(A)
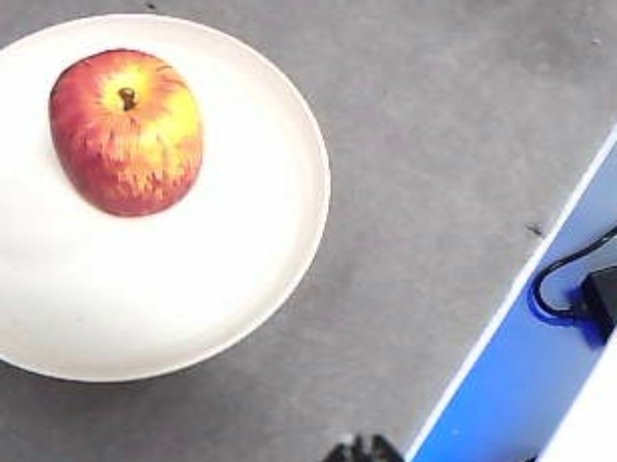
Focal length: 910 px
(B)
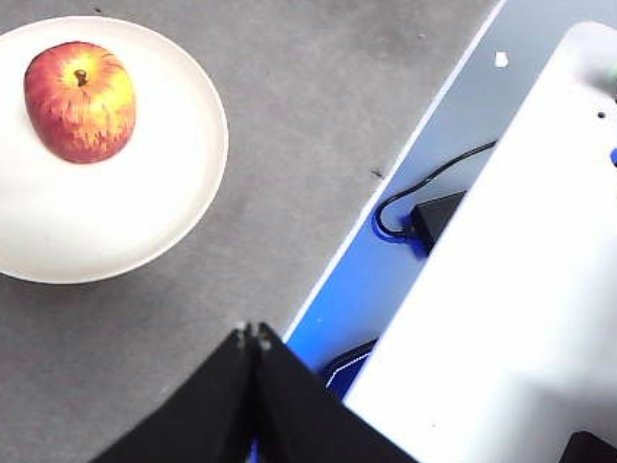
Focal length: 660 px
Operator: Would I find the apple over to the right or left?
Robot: left
